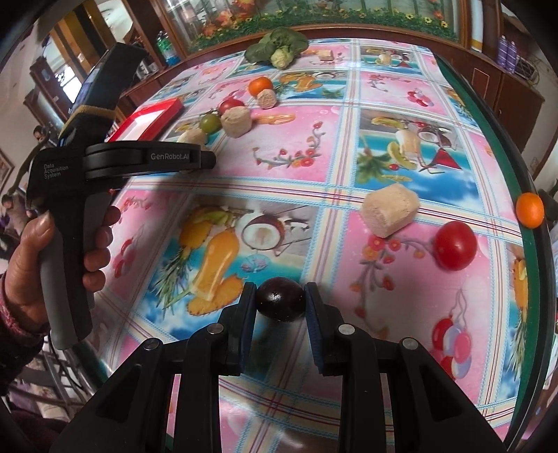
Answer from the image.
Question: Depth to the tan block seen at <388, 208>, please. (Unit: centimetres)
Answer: 11.1

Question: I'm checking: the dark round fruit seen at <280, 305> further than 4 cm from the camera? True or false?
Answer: True.

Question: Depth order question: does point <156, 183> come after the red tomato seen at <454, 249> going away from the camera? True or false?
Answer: True.

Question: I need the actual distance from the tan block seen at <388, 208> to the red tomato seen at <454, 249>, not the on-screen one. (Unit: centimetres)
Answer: 5.0

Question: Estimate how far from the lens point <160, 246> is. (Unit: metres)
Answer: 0.176

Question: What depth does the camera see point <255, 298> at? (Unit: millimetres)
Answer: 106

